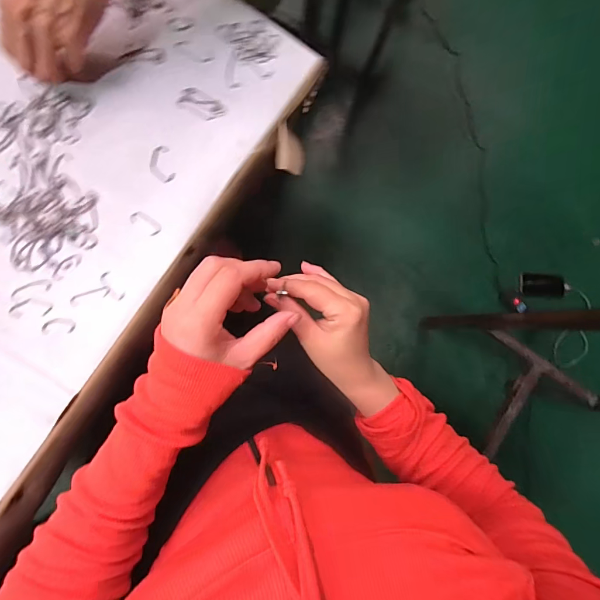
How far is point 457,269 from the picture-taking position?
1.248 m

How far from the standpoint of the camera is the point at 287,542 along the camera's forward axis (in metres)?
0.192

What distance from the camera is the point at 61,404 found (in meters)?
0.379

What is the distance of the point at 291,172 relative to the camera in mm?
440

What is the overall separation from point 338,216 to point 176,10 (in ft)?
2.804

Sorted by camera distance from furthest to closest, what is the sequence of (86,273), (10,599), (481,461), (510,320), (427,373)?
(427,373) → (510,320) → (86,273) → (481,461) → (10,599)

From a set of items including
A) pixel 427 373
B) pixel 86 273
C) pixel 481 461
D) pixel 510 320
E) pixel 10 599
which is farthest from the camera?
pixel 427 373

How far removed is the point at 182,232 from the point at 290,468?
270 millimetres

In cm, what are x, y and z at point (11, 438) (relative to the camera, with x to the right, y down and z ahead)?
(-29.3, 14.1, 37.0)

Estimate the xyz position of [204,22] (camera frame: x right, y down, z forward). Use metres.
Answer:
(-0.111, -0.323, 0.423)

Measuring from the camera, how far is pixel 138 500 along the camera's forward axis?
0.251 m

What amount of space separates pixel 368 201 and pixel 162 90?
927 millimetres

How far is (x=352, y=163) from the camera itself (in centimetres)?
121.5

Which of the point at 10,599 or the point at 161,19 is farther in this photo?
the point at 161,19

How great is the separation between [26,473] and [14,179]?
1.011ft

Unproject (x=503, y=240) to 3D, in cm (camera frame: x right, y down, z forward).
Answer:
(71.0, -20.9, 126.7)

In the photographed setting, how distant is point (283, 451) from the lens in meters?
0.328

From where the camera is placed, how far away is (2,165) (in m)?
0.389

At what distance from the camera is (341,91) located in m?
1.324

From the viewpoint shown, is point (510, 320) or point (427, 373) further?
point (427, 373)

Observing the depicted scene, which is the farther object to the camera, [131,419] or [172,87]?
[172,87]

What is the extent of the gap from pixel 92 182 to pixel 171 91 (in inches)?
5.38

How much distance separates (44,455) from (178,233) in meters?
0.269
